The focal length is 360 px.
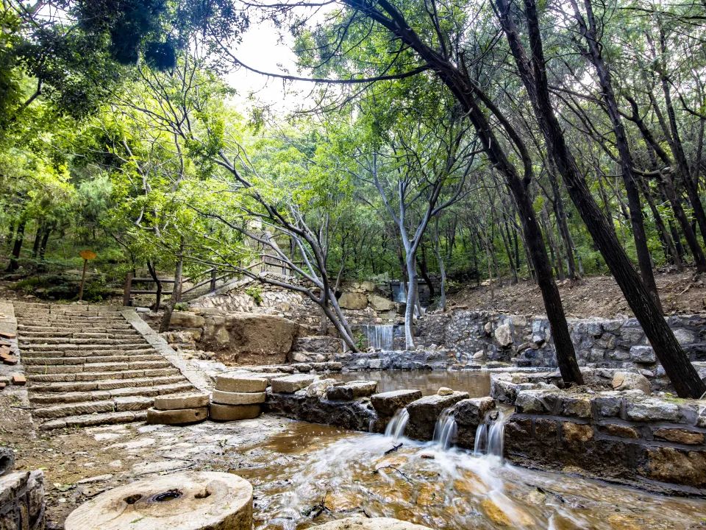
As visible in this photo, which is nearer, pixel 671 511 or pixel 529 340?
pixel 671 511

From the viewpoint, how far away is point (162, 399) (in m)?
5.49

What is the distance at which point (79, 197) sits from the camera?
11.8 metres

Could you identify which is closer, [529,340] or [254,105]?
[254,105]

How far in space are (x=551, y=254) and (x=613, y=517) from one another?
626 inches

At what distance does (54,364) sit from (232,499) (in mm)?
7126

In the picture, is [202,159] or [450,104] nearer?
[450,104]

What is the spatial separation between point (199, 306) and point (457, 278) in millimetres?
15060

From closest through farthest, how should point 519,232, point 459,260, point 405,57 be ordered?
1. point 405,57
2. point 519,232
3. point 459,260

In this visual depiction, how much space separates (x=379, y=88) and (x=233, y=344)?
28.7ft

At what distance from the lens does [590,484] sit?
2782 mm

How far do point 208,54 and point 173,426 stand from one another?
509 cm

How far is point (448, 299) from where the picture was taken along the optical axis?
20205 millimetres

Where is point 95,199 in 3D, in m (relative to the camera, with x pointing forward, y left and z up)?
(12.28, 8.46, 2.17)

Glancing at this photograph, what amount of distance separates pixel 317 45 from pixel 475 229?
15162 mm

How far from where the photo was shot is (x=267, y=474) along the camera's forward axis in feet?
11.0

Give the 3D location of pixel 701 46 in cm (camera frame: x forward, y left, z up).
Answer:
(750, -757, 473)

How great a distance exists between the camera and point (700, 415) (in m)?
2.51

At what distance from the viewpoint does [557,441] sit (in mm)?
3112

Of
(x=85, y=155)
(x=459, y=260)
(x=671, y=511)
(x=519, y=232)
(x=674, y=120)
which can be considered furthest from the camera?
(x=459, y=260)

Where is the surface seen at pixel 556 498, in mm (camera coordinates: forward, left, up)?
(2614, -1516, -1736)

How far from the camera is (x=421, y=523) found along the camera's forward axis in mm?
2429

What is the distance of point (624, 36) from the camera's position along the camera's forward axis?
26.0 ft
